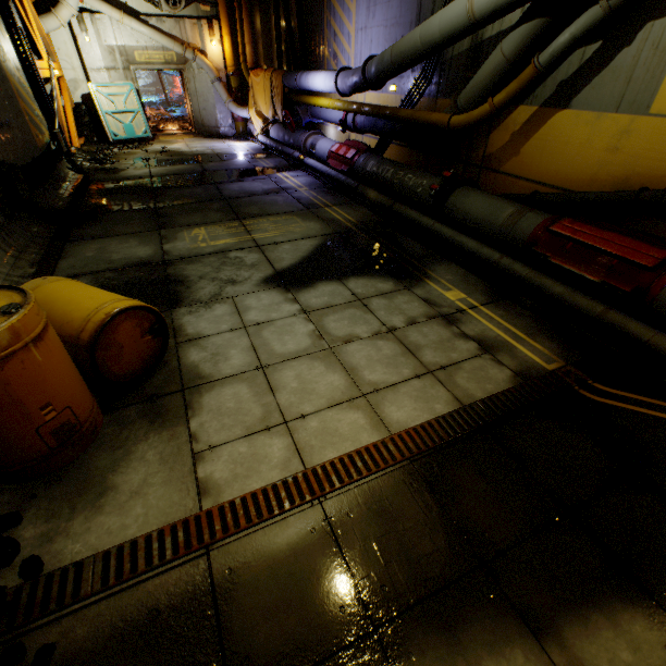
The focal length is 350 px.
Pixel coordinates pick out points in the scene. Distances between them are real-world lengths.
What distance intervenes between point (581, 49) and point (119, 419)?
7.25m

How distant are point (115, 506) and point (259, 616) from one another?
1.23m

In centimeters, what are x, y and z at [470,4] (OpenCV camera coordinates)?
(191, -456, 481)

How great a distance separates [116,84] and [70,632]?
17.5 m

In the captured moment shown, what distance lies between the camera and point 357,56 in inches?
376

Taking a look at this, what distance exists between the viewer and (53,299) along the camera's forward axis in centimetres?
304

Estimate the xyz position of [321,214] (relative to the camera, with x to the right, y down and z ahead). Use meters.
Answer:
(-0.24, -2.46, 7.24)

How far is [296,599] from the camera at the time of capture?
1968 millimetres

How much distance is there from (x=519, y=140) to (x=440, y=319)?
404 cm

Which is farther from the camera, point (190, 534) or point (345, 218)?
point (345, 218)

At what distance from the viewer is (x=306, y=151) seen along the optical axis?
11230mm

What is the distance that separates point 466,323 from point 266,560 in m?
3.19

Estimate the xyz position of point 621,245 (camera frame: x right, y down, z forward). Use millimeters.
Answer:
(3308, -1006, 3989)

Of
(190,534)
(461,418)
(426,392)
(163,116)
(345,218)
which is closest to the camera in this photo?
(190,534)

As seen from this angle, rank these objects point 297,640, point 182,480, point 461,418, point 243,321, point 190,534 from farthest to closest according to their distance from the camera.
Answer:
point 243,321 → point 461,418 → point 182,480 → point 190,534 → point 297,640

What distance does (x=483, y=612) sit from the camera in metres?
1.93

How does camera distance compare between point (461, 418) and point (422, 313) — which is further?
point (422, 313)

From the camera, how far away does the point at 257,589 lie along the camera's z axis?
2003 millimetres

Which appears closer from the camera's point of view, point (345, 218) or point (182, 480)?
point (182, 480)

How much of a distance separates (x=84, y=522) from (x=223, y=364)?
1641mm

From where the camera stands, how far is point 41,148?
8.21 meters

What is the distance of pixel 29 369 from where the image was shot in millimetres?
2189

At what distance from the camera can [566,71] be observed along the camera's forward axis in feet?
16.5
